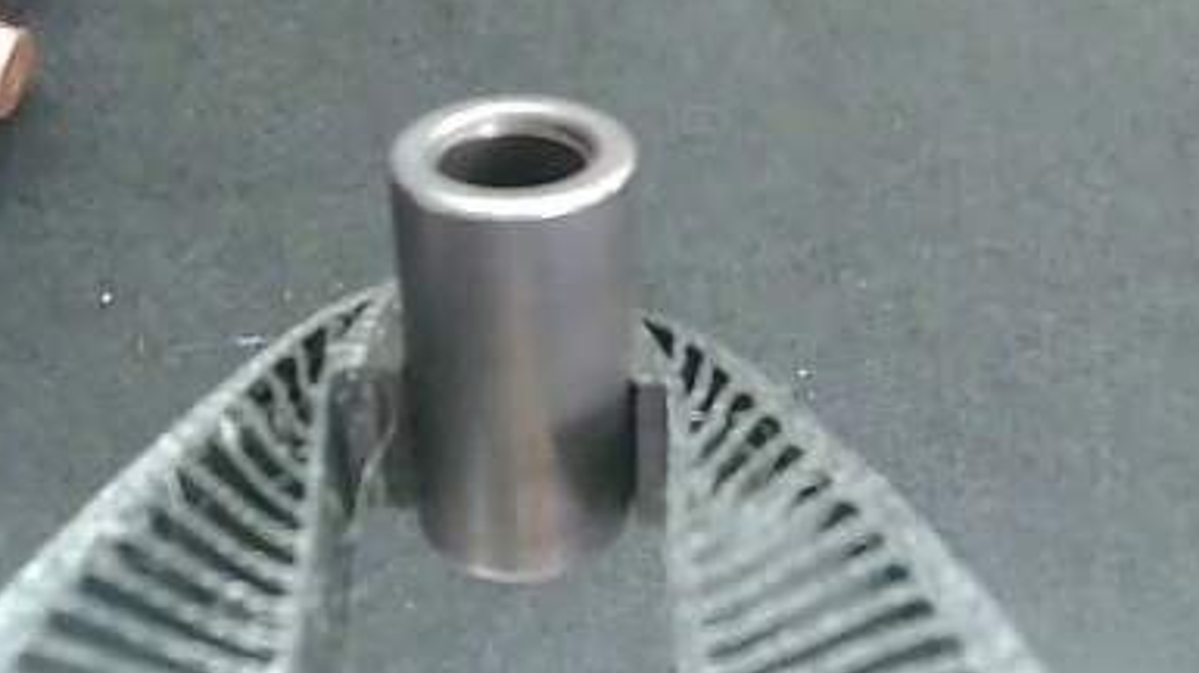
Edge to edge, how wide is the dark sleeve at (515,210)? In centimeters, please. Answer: From the image, the width of the dark sleeve at (515,210) is estimated at 1.9 centimeters.
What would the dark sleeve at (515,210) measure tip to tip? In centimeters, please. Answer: From one end to the other, the dark sleeve at (515,210) is roughly 4.2 centimeters.
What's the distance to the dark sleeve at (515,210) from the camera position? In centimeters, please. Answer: The dark sleeve at (515,210) is at a depth of 10.9 centimeters.
